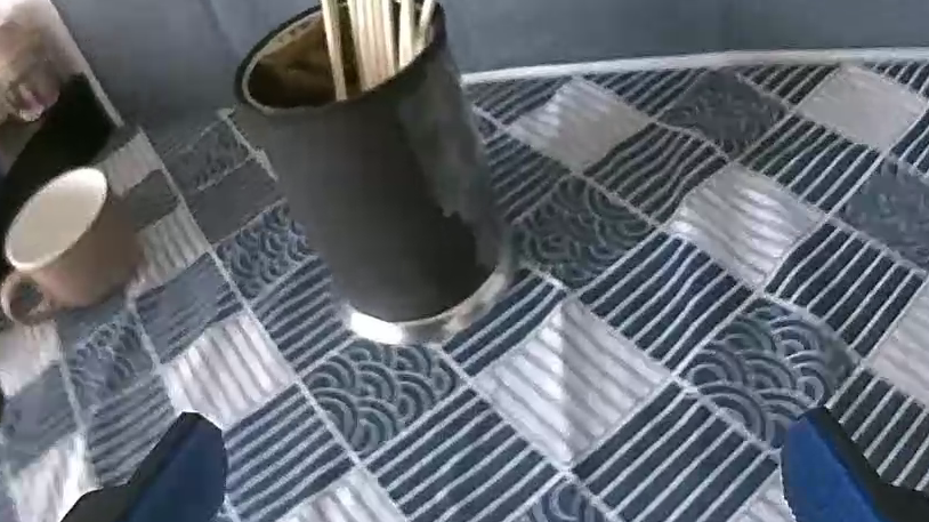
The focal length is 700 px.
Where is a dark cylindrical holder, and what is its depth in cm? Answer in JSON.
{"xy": [385, 171], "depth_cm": 31.8}
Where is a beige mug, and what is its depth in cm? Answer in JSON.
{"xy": [74, 243], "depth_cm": 42.7}
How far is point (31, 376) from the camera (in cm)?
43.7
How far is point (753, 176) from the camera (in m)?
0.428
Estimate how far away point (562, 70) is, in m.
0.543
